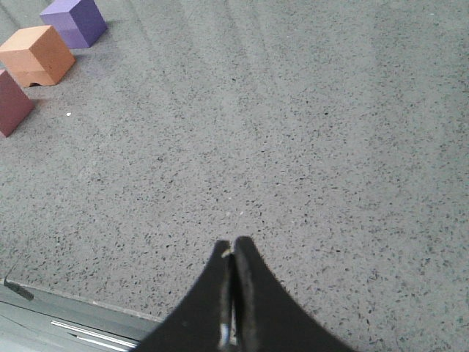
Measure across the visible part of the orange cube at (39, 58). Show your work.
True size ≈ 9.1 cm
Edge pixels: (17, 31), (58, 82)
Apparent size = √((58 - 17)² + (82 - 31)²) = 65 px
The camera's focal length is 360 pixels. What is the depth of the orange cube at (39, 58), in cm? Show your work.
Depth = focal length × true size / apparent size = 360 × 9.1 / 65 = 50.4 cm
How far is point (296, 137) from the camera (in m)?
0.34
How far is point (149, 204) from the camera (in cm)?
32.5
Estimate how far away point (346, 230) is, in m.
0.26
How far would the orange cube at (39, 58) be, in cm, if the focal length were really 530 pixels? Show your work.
Depth = focal length × true size / apparent size = 530 × 9.1 / 65 = 74.2 cm
